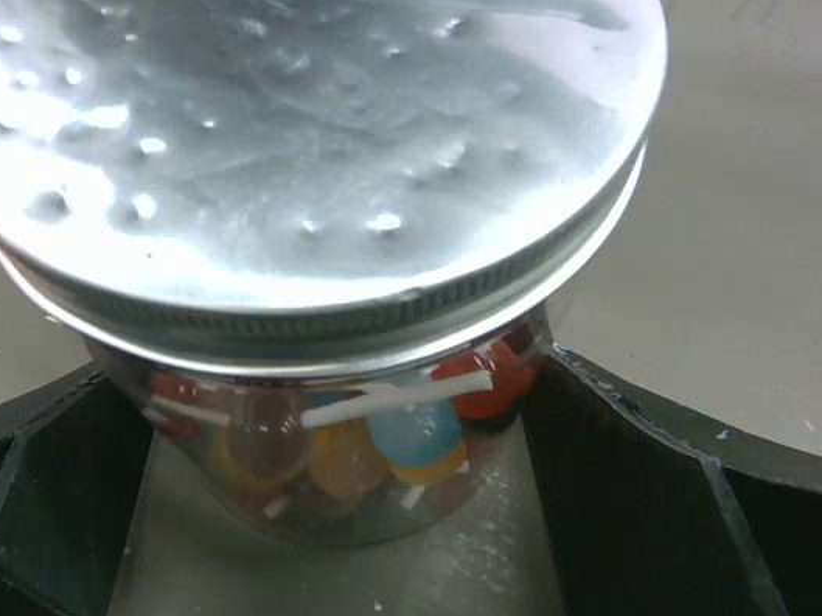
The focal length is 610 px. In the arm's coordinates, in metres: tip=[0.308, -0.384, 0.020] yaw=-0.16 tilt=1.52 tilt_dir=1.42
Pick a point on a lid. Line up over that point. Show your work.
Lid: at (274, 137)
Spot straight below the gripper: (336, 349)
Gap right in the picture ~ 0.003 m
Gap up in the picture ~ -0.028 m, ignoring height (the point only appears above the landing spot because of the viewpoint)
Picture right, in the arm's axes = (cos(yaw), sin(yaw)) = (cos(-0.16), sin(-0.16)) = (0.987, -0.159)
Picture up, in the arm's axes = (-sin(yaw), cos(yaw)) = (0.159, 0.987)
Move = gap right * picture right + gap up * picture up = 0.003 * (0.987, -0.159) + (-0.028) * (0.159, 0.987) = (-0.001, -0.028) m
New position = tip + move = (0.308, -0.384) + (-0.001, -0.028) = (0.307, -0.412) m
Length of the move = sqrt((-0.001)**2 + (-0.028)**2) = 0.028 m
Lined up before the move (within 0.02 m)? 0.028 >= 0.02, so no
